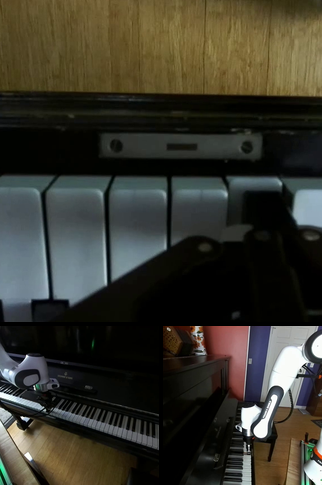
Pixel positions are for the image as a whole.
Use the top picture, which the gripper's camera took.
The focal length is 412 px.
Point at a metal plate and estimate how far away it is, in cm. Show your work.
Location: (182, 139)
Edge pixels: (99, 146), (262, 146)
Size in pixels = 262 - 99 = 163 px
Actual size ≈ 6.8 cm
Depth = focal length * actual size / size in pixels = 412 * 6.8 / 163 = 17.2 cm
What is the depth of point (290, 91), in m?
0.887
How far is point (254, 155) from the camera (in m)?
0.175
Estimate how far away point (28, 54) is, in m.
0.830
